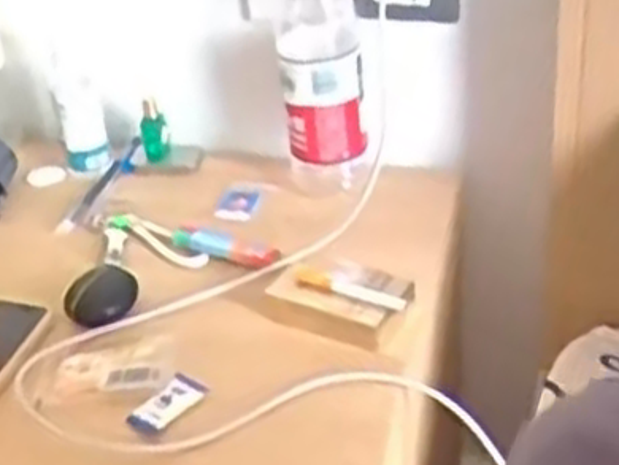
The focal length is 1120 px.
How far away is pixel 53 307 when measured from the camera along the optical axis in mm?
798

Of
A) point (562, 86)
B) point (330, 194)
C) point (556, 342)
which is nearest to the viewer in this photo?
point (562, 86)

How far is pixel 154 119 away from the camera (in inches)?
36.40

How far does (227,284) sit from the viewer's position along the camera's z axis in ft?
2.650

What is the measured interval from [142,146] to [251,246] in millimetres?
172

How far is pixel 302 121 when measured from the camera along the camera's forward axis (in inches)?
33.72

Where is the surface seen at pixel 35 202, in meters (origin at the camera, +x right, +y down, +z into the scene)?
(-0.229, -0.025, 0.936)

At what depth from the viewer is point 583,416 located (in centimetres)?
21.6

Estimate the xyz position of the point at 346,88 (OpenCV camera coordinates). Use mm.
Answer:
(28, -110, 848)

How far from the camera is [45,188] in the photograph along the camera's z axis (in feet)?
3.121

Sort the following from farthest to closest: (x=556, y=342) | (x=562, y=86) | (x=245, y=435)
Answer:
(x=556, y=342), (x=562, y=86), (x=245, y=435)

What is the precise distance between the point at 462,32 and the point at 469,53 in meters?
0.021

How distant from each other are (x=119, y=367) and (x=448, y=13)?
362 millimetres

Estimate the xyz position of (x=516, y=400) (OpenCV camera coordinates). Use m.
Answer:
(0.188, 0.153, 1.013)

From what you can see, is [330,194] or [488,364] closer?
[330,194]

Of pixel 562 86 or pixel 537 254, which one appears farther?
pixel 537 254

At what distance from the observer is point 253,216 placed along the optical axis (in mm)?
886

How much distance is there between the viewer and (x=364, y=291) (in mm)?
754

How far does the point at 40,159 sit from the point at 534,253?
0.444 meters

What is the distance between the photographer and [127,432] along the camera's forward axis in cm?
69.4

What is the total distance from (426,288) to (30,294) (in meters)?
0.285

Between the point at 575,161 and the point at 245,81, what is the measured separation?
0.970ft
